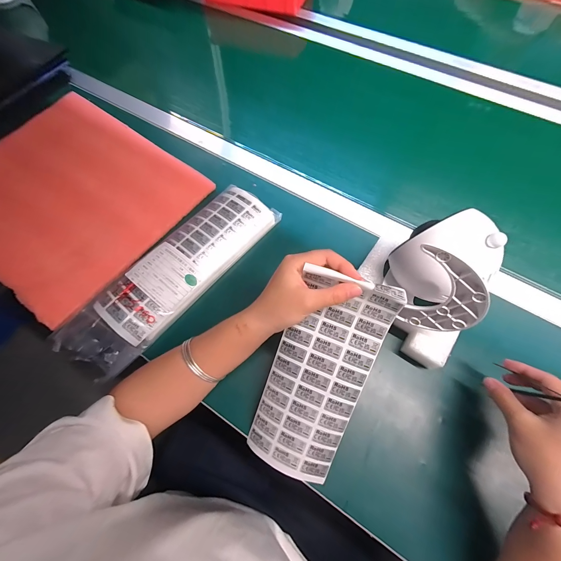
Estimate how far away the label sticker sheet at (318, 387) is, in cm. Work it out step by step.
Endpoints: (361, 280), (294, 479)
Actual size ≈ 22.9 cm
Apparent size = sqrt((361 - 294)^2 + (479 - 280)^2) = 210 px
Focal length ≈ 270 px
Depth = focal length * actual size / apparent size = 270 * 22.9 / 210 = 29.4 cm
